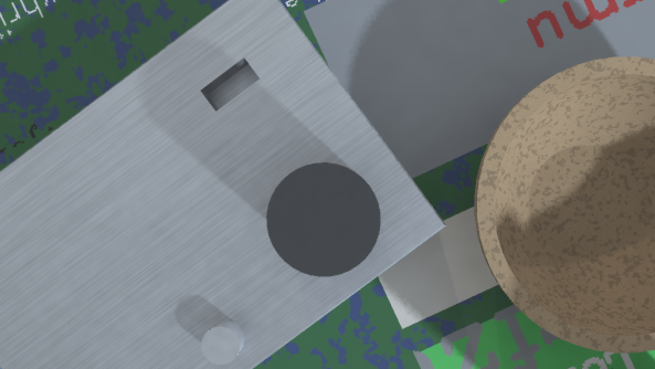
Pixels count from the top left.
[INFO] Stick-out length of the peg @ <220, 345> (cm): 0.7
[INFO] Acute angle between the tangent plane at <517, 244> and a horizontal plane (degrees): 45
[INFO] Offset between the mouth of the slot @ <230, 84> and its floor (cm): 0.9
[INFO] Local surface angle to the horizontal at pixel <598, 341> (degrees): 0
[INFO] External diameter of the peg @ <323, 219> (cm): 2.8
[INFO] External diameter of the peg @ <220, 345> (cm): 1.1
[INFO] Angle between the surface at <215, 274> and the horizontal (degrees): 0
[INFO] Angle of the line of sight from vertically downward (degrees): 3
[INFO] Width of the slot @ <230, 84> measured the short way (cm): 0.8
